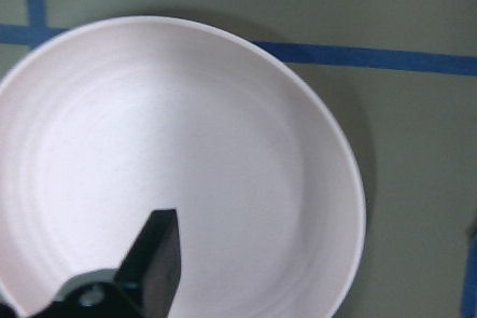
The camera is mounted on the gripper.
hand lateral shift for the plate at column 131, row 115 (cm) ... 9.7 to the left
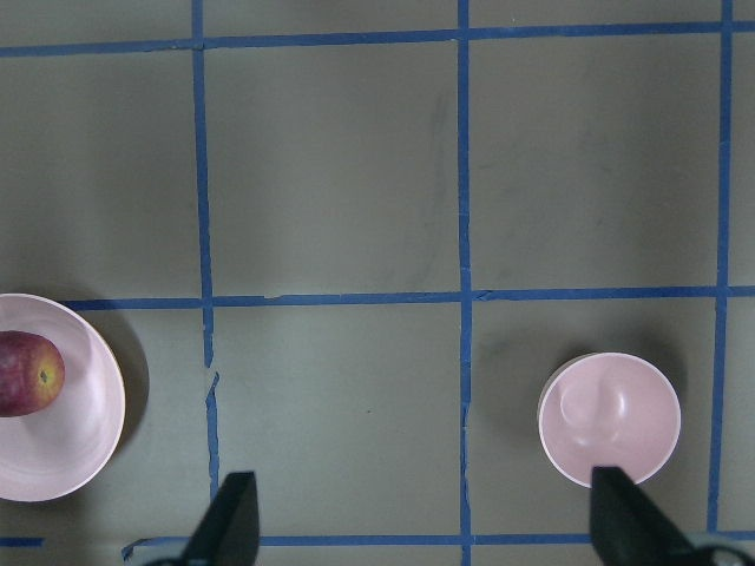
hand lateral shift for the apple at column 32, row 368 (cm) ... 30.7 to the left
